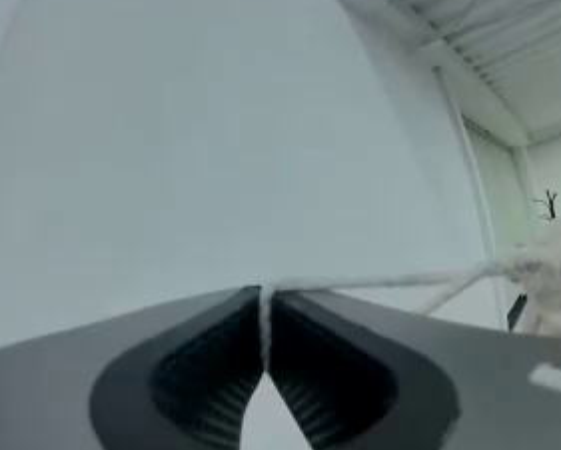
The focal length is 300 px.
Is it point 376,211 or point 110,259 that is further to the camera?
point 376,211

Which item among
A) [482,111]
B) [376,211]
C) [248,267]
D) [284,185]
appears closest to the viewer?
[248,267]

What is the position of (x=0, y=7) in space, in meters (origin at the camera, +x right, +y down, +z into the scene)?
(-0.512, -0.354, 0.317)

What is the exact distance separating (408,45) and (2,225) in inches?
75.85

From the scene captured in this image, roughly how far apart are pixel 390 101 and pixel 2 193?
4.295ft

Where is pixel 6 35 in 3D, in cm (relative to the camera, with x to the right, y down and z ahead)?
(-48.3, -29.7, 33.4)

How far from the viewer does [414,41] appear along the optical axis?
1.45 m

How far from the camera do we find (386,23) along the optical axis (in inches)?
50.83

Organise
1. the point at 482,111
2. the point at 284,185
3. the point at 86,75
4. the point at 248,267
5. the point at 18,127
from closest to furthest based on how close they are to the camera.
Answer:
the point at 18,127
the point at 86,75
the point at 248,267
the point at 284,185
the point at 482,111

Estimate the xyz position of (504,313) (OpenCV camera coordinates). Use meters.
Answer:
(1.345, 0.603, 1.677)

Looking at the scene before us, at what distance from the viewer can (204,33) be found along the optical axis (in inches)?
23.98

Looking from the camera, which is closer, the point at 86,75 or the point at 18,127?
the point at 18,127

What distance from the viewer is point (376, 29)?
1265 mm

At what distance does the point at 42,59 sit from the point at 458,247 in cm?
166.4

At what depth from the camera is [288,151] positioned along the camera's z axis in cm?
73.6

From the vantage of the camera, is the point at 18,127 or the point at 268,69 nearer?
the point at 18,127

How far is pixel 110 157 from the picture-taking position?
467mm

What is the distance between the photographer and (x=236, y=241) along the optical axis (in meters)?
0.61

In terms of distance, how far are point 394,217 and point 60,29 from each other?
106.8 centimetres

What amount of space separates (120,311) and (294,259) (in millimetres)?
378

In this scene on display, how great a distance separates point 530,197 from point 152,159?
5249mm

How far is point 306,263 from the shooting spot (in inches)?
28.52

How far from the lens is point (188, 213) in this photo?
0.56m
